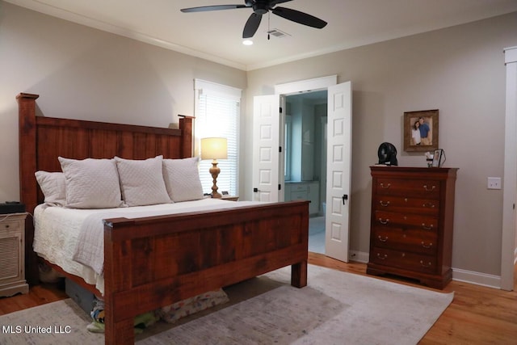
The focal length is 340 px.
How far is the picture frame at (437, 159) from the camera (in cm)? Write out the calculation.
Edges: (439, 148), (436, 167)
Actual size: about 20.6 cm
Size in pixels = sqrt((439 - 436)^2 + (167 - 148)^2) = 19 px
Depth = focal length * actual size / size in pixels = 340 * 20.6 / 19 = 368.6 cm
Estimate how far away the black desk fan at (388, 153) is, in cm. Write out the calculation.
Edges: (387, 142), (387, 165)
Actual size: about 27.2 cm
Size in pixels = 165 - 142 = 23 px
Depth = focal length * actual size / size in pixels = 340 * 27.2 / 23 = 402.1 cm
